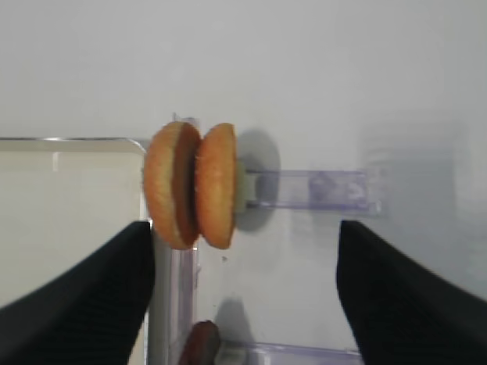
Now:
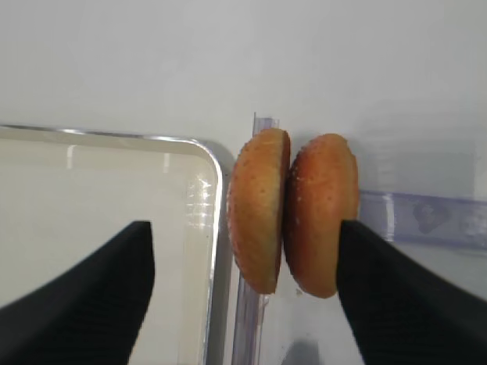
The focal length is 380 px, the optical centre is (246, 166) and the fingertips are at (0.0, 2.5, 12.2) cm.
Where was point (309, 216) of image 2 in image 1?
[202, 183]
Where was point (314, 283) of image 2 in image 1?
[211, 235]
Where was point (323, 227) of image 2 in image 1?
[210, 190]
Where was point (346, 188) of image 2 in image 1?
[226, 161]
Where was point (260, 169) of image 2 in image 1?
[160, 149]
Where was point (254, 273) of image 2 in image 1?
[162, 229]
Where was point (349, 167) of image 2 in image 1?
[229, 146]
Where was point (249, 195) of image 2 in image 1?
[151, 168]
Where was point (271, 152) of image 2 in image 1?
[169, 136]
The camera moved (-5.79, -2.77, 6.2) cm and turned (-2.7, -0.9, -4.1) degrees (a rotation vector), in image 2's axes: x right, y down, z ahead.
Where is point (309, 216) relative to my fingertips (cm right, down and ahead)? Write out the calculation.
In image 1: (202, 183)
Lens distortion: small
Without the rotation = (202, 183) rotated by (2.7, 0.9, 4.1) degrees = (208, 162)
Shift in x = 208 - 309 = -101 px
Pixels from centre = 208 - 246 = -38 px
Depth = (focal length * move right - pixels from centre * move ahead) / shift = (380 * (-5.79) - (-38) * 6.2) / (-101) = (-2200.2 - (-235.6)) / (-101) = -1964.6 / (-101) = 19.5 cm
Right of the camera = (x - centre x) * depth / focal length = (309 - 246) * 19.5 / 380 = 3.2 cm
Down from the camera = (y - centre y) * depth / focal length = (216 - 166) * 19.5 / 380 = 2.6 cm
From the fingertips = (right, down, depth) - fingertips = (3.2, 2.6, 19.5) - (0.0, 2.5, 12.2) = (3.2, 0.1, 7.3) cm
If I closed now, would that point be between the fingertips? no
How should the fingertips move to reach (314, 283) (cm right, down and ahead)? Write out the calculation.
In image 1: (211, 235)
Lens distortion: small
Without the rotation = (211, 235) rotated by (2.7, 0.9, 4.1) degrees = (213, 214)
Shift in x = 213 - 314 = -101 px
Pixels from centre = 213 - 246 = -33 px
Depth = (focal length * move right - pixels from centre * move ahead) / shift = (380 * (-5.79) - (-33) * 6.2) / (-101) = (-2200.2 - (-204.6)) / (-101) = -1995.6 / (-101) = 19.8 cm
Right of the camera = (x - centre x) * depth / focal length = (314 - 246) * 19.8 / 380 = 3.5 cm
Down from the camera = (y - centre y) * depth / focal length = (283 - 166) * 19.8 / 380 = 6.1 cm
From the fingertips = (right, down, depth) - fingertips = (3.5, 6.1, 19.8) - (0.0, 2.5, 12.2) = (3.5, 3.6, 7.6) cm
If I closed now, would that point be between the fingertips? no
